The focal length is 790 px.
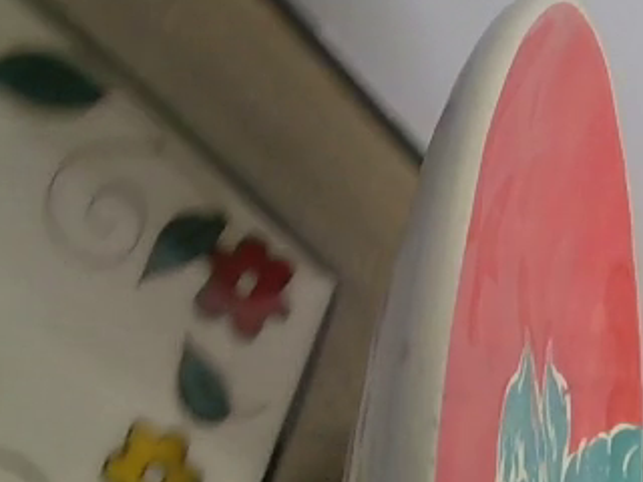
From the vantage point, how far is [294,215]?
35.4cm

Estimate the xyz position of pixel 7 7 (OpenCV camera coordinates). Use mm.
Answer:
(-107, -80, 281)

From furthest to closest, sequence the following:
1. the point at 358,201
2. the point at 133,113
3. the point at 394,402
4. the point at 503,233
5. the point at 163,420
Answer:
1. the point at 358,201
2. the point at 133,113
3. the point at 163,420
4. the point at 503,233
5. the point at 394,402

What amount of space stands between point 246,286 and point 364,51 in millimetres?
163

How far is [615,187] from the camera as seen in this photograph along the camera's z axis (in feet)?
0.671

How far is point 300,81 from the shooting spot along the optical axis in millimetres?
378

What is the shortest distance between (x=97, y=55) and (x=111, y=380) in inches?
4.77

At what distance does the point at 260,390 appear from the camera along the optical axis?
0.976 ft

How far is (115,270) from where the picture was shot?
274 mm

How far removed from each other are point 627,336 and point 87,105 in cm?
19.7

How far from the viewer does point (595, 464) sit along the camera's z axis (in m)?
0.223

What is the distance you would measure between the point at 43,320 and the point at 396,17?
0.228m

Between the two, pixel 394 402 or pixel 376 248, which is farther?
pixel 376 248

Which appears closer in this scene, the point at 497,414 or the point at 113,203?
the point at 497,414

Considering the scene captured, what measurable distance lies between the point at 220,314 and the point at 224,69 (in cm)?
11.3

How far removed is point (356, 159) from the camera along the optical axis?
1.286ft

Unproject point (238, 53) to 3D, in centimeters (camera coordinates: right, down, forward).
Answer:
(-3.6, -8.2, 35.5)

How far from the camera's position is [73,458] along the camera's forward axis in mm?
248

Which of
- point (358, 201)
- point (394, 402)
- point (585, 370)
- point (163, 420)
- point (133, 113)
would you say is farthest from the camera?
point (358, 201)

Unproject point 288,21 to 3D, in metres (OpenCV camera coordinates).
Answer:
(-0.015, -0.106, 0.390)

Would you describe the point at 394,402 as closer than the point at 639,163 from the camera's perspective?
Yes

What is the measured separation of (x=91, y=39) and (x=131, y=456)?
15.4cm

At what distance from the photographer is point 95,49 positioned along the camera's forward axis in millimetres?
301
